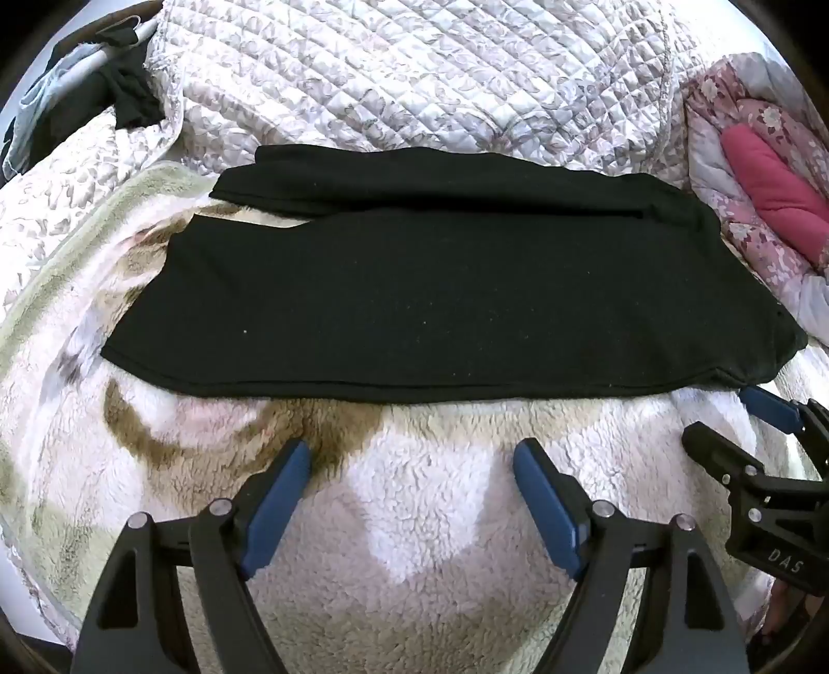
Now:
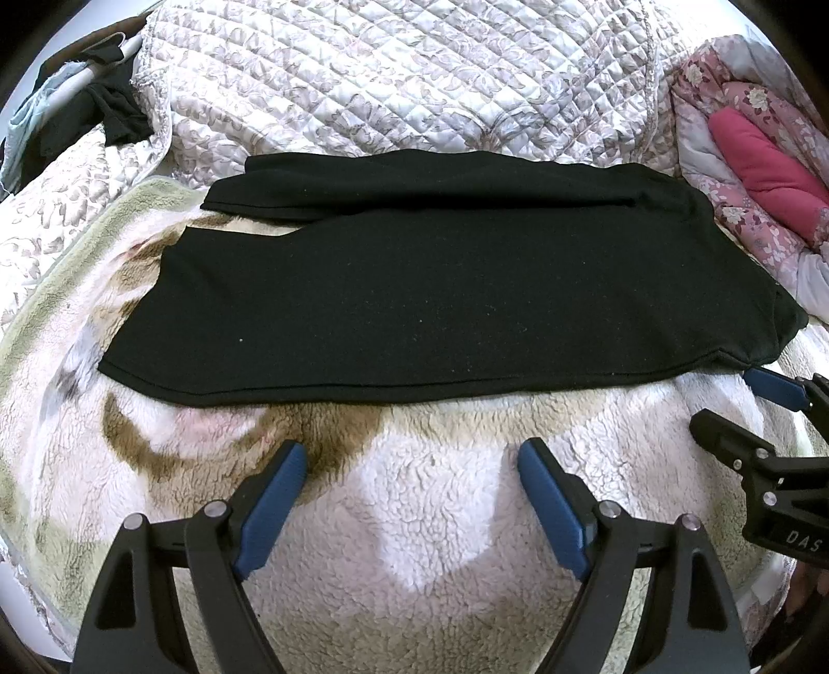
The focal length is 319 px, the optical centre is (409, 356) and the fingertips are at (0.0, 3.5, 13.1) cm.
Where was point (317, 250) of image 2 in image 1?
[324, 245]
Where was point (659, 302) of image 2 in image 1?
[661, 316]
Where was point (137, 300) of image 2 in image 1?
[142, 287]
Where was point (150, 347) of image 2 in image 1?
[153, 334]
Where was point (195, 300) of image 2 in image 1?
[201, 289]
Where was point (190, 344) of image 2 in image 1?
[195, 333]
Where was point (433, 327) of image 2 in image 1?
[436, 330]
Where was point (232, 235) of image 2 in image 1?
[240, 225]
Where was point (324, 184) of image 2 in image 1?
[333, 178]
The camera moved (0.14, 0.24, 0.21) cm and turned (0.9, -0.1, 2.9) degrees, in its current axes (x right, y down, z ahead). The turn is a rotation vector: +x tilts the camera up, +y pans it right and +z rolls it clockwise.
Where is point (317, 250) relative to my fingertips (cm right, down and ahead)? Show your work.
Match in image 1: (324, 245)
Lens distortion: small
Corrected for the turn = (324, 245) rotated by (-0.9, 0.1, -2.9) degrees = (320, 255)
Shift in y = 255 - 250 = 5 px, too small to triangulate
Estimated depth ≈ 20.1 cm
Right of the camera ≈ -6.2 cm
Down from the camera ≈ -7.2 cm
From the fingertips = (right, down, depth) - fingertips = (-6.2, -7.2, 20.1) - (0.0, 3.5, 13.1) = (-6.2, -10.7, 7.0) cm
Is that point where the fingertips would close? no
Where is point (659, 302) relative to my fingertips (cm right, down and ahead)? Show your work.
Match in image 1: (661, 316)
Lens distortion: too large to triangulate
Estimated depth ≈ 14.5 cm
Right of the camera ≈ 15.0 cm
Down from the camera ≈ -3.2 cm
From the fingertips = (right, down, depth) - fingertips = (15.0, -3.2, 14.5) - (0.0, 3.5, 13.1) = (15.0, -6.7, 1.4) cm
Is that point where the fingertips would close? no
